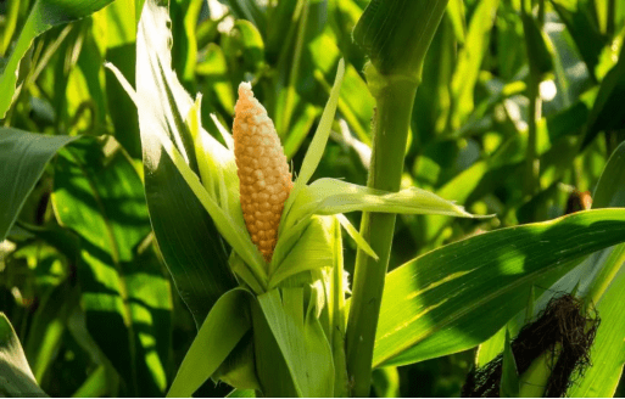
Tell me if the corn cob would slide into a 60 mm opening without touching the sides. (Y/N) Y
What is the distance between the camera and the green husk leaf at pixel column 314, row 144 (mm)? 964
distance from camera to the corn leaf at pixel column 369, row 201 (mm)? 905
Tell me: the plant stem at pixel column 531, row 138 or the corn cob, which is nearer the camera? corn cob
